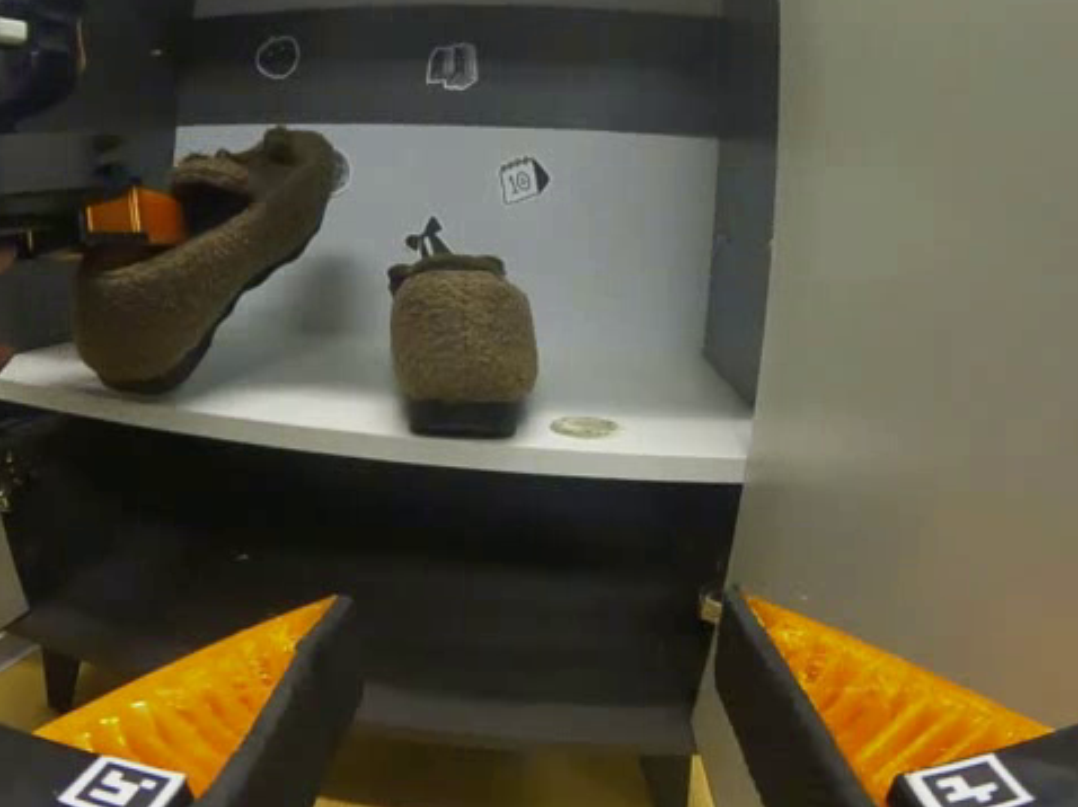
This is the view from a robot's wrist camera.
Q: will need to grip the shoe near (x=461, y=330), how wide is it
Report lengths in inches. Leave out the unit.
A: 2.7
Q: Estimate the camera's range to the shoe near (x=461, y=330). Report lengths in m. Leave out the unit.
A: 0.343
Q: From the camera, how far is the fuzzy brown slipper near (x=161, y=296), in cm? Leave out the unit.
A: 34.0
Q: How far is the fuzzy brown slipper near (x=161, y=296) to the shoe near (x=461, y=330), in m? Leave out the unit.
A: 0.160
